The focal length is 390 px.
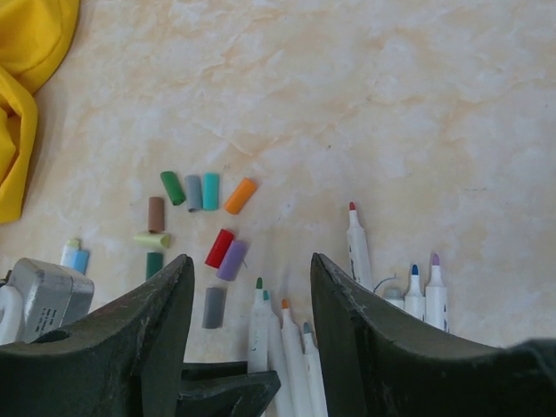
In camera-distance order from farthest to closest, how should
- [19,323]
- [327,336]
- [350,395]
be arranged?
1. [19,323]
2. [327,336]
3. [350,395]

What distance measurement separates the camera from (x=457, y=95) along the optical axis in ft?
0.89

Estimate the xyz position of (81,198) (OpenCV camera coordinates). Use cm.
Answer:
(-19.5, -1.0, 37.3)

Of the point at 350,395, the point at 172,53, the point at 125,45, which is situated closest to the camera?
the point at 350,395

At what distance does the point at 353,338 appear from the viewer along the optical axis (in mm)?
85

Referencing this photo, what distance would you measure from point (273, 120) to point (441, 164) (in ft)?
0.44

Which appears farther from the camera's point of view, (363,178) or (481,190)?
(363,178)

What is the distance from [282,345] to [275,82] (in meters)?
0.21

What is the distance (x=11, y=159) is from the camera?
376 mm

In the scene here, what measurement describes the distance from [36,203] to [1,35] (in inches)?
7.48

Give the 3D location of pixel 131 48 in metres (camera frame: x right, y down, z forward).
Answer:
(-0.153, -0.167, 0.394)

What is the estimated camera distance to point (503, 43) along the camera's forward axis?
268mm

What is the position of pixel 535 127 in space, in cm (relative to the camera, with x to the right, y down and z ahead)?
(16.5, -5.2, 25.0)

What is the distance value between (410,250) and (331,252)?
0.05 meters

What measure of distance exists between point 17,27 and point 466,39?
44.2 cm

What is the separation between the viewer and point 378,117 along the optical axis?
0.29m

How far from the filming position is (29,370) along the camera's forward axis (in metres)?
0.04

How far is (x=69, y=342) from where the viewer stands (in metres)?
0.07

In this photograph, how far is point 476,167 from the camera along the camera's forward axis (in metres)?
0.26

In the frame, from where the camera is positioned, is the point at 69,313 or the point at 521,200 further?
the point at 521,200

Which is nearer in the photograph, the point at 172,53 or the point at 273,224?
the point at 273,224

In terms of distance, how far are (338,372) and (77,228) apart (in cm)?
34.1

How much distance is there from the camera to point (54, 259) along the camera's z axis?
368mm
